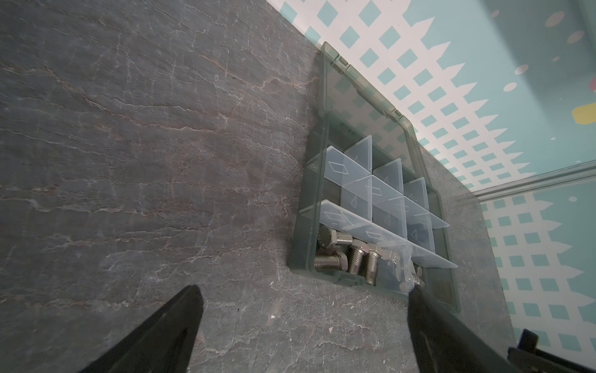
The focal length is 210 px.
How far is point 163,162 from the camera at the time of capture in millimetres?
190

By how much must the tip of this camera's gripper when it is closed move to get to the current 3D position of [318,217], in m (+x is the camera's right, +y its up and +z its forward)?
(0.018, 0.016, 0.117)

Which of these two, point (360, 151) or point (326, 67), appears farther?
point (326, 67)

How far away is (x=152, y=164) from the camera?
0.185 m

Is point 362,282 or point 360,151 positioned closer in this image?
point 362,282

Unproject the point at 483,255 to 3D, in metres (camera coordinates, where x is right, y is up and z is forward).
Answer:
(0.515, -0.199, 0.589)

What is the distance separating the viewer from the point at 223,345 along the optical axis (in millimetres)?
174

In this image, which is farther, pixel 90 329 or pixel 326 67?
pixel 326 67

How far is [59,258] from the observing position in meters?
0.137

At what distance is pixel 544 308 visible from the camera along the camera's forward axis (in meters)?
0.555

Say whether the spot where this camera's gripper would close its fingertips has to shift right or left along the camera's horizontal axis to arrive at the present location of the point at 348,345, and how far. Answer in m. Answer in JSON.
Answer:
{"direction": "right", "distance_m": 0.055}

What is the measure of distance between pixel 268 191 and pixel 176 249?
10.5 centimetres

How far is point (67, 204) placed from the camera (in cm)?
14.7

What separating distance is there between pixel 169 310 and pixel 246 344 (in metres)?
0.138

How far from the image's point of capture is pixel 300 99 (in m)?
0.328

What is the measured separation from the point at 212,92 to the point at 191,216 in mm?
136

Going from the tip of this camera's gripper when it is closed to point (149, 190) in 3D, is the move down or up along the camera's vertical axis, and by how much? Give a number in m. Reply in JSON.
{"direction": "up", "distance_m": 0.043}

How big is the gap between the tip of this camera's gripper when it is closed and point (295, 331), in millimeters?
152

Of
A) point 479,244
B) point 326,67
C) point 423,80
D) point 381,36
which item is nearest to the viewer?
point 326,67

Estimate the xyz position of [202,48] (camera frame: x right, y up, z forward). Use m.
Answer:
(-0.121, 0.148, 0.252)

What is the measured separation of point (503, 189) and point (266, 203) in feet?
2.827

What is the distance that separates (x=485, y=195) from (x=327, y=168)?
77.4 cm

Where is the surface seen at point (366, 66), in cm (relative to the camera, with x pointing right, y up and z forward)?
(14.4, 23.7, 46.5)

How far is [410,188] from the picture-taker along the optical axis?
38.4 cm

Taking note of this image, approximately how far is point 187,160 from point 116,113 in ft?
0.216

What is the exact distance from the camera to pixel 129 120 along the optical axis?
185 millimetres

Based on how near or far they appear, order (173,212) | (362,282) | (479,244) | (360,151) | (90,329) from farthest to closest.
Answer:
(479,244)
(360,151)
(362,282)
(173,212)
(90,329)
